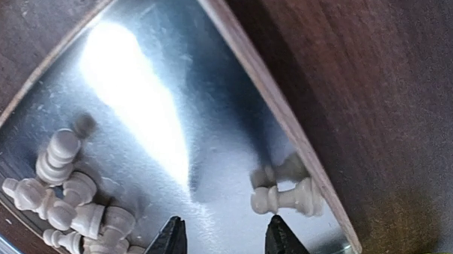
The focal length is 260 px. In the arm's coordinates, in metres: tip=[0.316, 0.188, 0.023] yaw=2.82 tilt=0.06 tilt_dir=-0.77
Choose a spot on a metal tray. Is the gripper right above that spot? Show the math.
Metal tray: pixel (186, 127)
Spot straight below the gripper: (226, 204)
Gap right in the image ≈ -0.013 m
Gap up in the image ≈ 0.041 m
Image right, in the arm's axes = (cos(yaw), sin(yaw)) = (cos(2.82), sin(2.82)) = (-0.949, 0.316)
Image up, in the arm's axes = (-sin(yaw), cos(yaw)) = (-0.316, -0.949)
Move = gap right × image right + gap up × image up = -0.013 × (-0.949, 0.316) + 0.041 × (-0.316, -0.949) = (-0.001, -0.043) m
New position = tip + move = (0.316, 0.188) + (-0.001, -0.043) = (0.315, 0.145) m
Length of the move = √((-0.001)² + (-0.043)²) = 0.043 m
Lined up (within 0.02 m)? 0.043 ≥ 0.02, so no
